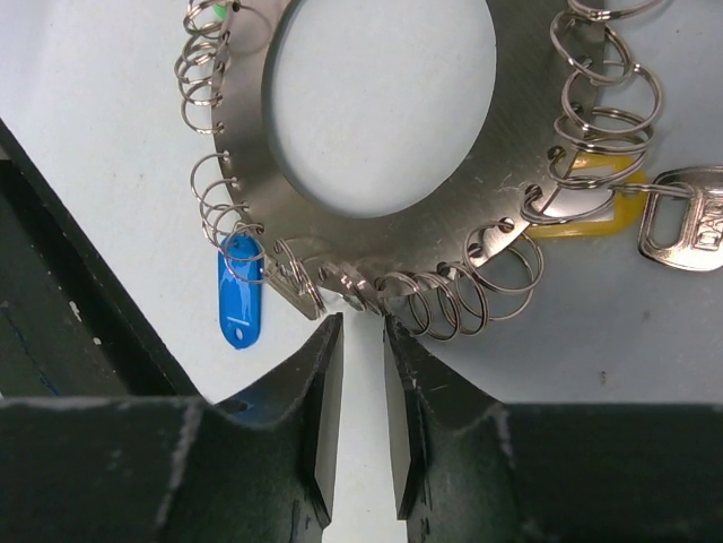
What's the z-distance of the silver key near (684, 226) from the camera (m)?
0.113 metres
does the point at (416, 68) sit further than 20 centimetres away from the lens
no
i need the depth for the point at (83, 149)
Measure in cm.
24.8 centimetres
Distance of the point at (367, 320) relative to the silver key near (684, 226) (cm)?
10.2 centimetres
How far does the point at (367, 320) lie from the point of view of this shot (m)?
0.167 metres
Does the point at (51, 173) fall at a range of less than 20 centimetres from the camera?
no
